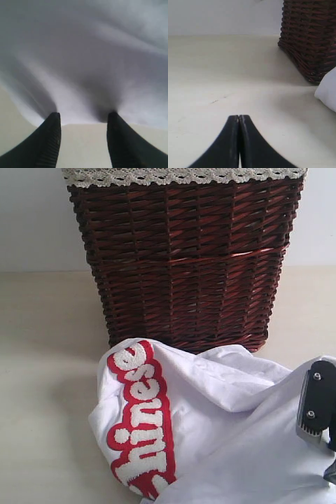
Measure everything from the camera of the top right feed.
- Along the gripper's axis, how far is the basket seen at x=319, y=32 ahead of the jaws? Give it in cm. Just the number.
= 30
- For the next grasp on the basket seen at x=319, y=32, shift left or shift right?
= right
